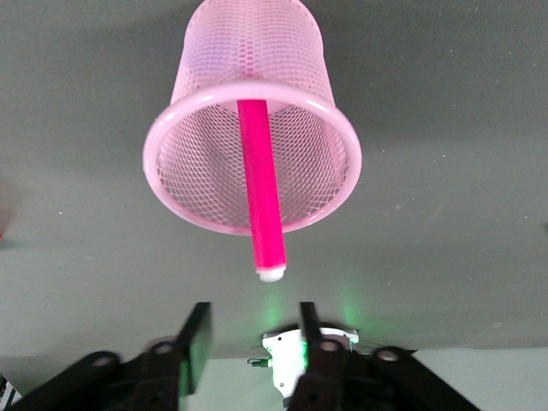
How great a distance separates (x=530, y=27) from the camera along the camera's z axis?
19.0cm

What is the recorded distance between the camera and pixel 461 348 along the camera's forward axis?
0.82 metres

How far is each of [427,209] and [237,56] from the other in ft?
0.89

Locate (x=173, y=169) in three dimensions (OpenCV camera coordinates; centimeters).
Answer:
(-4.9, -1.9, 15.8)

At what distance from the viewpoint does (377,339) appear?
0.71m

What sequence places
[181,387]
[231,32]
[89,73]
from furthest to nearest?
[89,73] → [231,32] → [181,387]

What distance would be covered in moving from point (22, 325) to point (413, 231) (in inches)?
24.94

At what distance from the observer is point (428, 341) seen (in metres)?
0.74

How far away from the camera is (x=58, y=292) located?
1.491ft

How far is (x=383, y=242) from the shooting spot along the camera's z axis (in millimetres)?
380

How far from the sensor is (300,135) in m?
0.20

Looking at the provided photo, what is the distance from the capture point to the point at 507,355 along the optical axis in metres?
0.82

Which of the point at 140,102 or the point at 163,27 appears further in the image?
the point at 140,102

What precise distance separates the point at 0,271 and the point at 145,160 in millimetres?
400

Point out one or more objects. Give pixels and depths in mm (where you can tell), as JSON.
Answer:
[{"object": "pink marker", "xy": [260, 198], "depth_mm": 151}, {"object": "pink cup", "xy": [163, 145]}]

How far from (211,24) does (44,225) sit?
0.29 metres

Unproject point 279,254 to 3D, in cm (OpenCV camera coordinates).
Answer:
(0.1, 2.0, 15.0)

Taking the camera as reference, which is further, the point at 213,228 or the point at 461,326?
the point at 461,326
